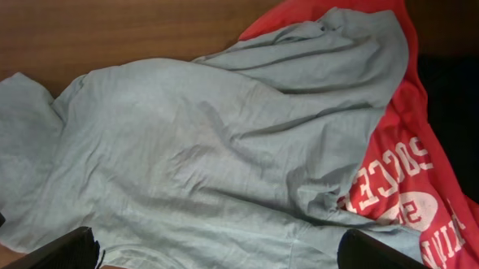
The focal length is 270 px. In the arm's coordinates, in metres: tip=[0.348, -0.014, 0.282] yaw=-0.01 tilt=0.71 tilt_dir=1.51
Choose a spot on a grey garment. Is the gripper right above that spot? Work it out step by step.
Grey garment: at (191, 157)
Where the gripper would land: (207, 227)
Gap right in the image ≈ -0.026 m
Gap up in the image ≈ 0.102 m
Image right, in the arm's axes = (cos(yaw), sin(yaw)) = (cos(-0.01), sin(-0.01)) = (1.000, -0.010)
Image up, in the arm's axes = (-sin(yaw), cos(yaw)) = (0.010, 1.000)
Move = gap right × image right + gap up × image up = -0.026 × (1.000, -0.010) + 0.102 × (0.010, 1.000) = (-0.025, 0.102) m
Target = tip + move = (0.348, -0.014) + (-0.025, 0.102) = (0.323, 0.088) m
Distance to move = √((-0.025)² + 0.102²) = 0.105 m
Lined up (within 0.02 m)? 0.105 ≥ 0.02, so no
